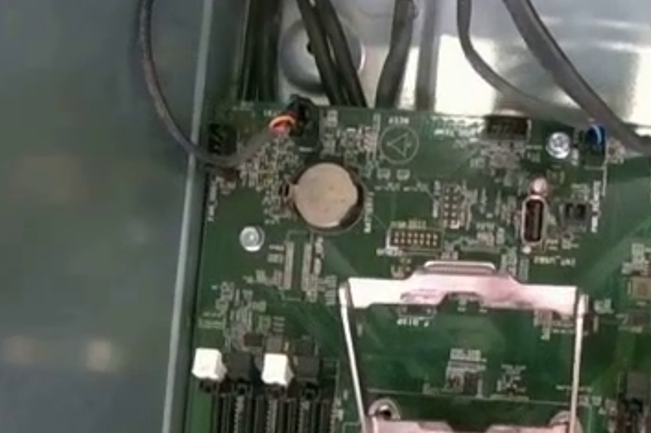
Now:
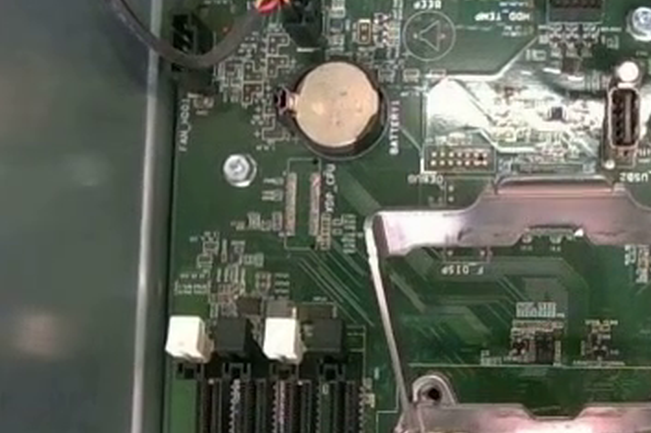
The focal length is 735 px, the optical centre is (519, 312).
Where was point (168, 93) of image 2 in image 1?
[202, 179]
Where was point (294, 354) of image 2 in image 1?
[284, 381]
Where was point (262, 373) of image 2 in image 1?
[261, 392]
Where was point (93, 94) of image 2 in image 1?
[150, 188]
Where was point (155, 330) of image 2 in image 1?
[183, 353]
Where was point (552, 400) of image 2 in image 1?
[472, 422]
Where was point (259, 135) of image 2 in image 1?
[267, 212]
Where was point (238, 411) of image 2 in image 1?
[241, 418]
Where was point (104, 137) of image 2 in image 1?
[156, 217]
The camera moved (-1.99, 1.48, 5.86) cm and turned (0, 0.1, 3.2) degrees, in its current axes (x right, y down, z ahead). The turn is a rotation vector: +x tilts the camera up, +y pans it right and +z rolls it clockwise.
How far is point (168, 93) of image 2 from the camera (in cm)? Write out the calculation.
Match in image 1: (202, 179)
Lens distortion: small
With the camera's turn undone = (202, 179) rotated by (0, -0.1, -3.2) degrees = (194, 197)
Parallax in y = 197 - 93 = 104 px
Pixels from centre = 197 - 312 = -115 px
Depth = (focal length * move down - pixels from centre * move ahead) / parallax = (735 * 1.48 - (-115) * 5.86) / 104 = (1087.8 - (-673.9)) / 104 = 1761.7 / 104 = 16.9 cm
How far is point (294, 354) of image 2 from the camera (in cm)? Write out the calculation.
Match in image 1: (284, 381)
Lens distortion: small
With the camera's turn undone = (284, 381) rotated by (0, -0.1, -3.2) degrees = (287, 394)
Parallax in y = 394 - 354 = 40 px
Pixels from centre = 394 - 312 = 82 px
Depth = (focal length * move down - pixels from centre * move ahead) / parallax = (735 * 1.48 - 82 * 5.86) / 40 = (1087.8 - 480.52) / 40 = 607.28 / 40 = 15.2 cm
